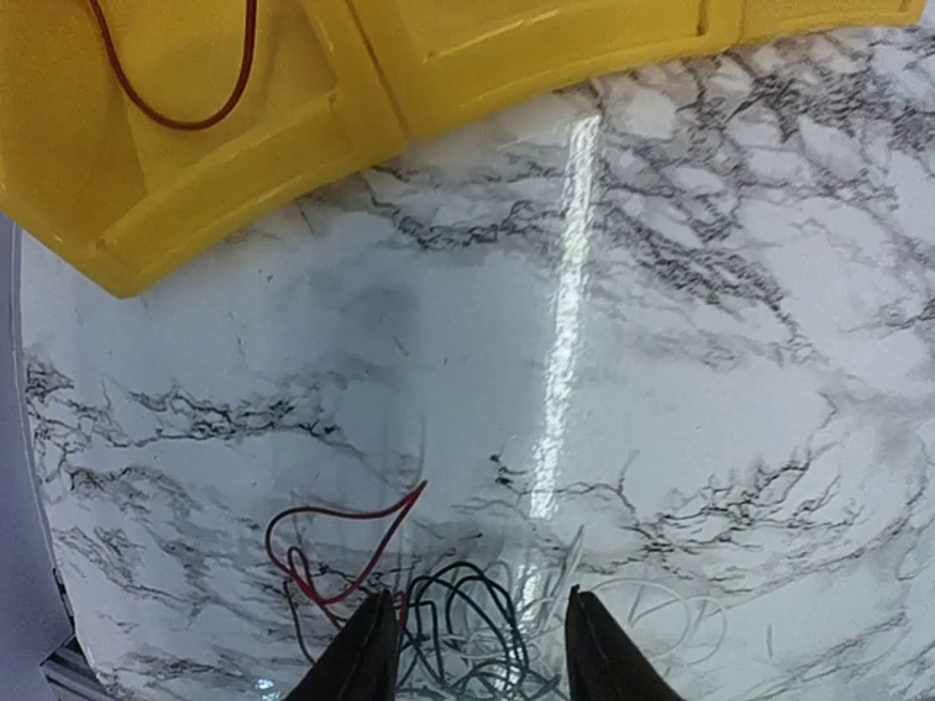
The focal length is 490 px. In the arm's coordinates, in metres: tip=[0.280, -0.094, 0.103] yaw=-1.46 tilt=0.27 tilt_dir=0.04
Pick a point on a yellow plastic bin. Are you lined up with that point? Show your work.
Yellow plastic bin: at (127, 196)
Where the gripper would land: (476, 457)
Offset right in the picture ≈ -0.134 m
Offset up in the picture ≈ 0.108 m
Picture right, in the arm's axes = (cos(yaw), sin(yaw)) = (cos(-1.46), sin(-1.46)) = (0.111, -0.994)
Picture up, in the arm's axes = (-sin(yaw), cos(yaw)) = (0.994, 0.111)
Move = offset right × picture right + offset up × picture up = -0.134 × (0.111, -0.994) + 0.108 × (0.994, 0.111) = (0.092, 0.145) m
Goal = tip + move = (0.280, -0.094) + (0.092, 0.145) = (0.372, 0.051) m
Length of the move = √(0.092² + 0.145²) = 0.172 m
Lined up (within 0.02 m)? 0.172 ≥ 0.02, so no
